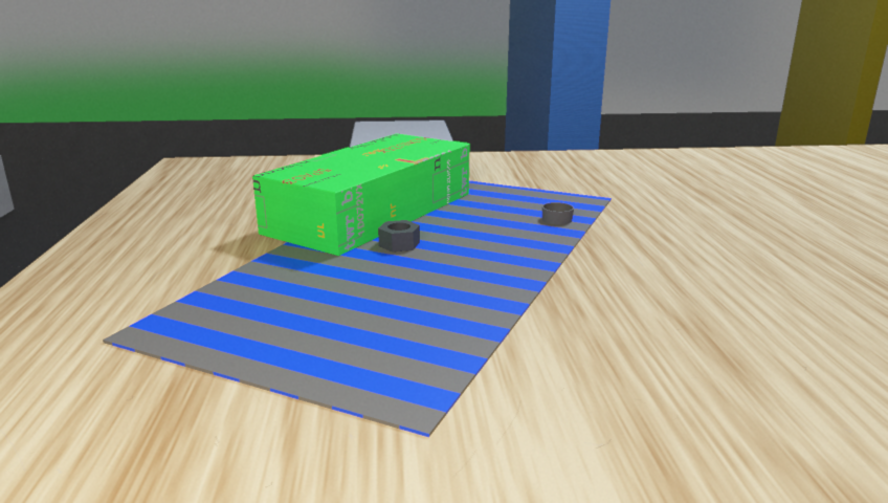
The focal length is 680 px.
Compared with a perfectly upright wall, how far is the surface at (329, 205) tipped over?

0°

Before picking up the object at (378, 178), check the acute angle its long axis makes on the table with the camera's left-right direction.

57°

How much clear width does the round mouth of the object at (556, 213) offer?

2.8 cm

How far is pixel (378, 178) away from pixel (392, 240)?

5.9 cm

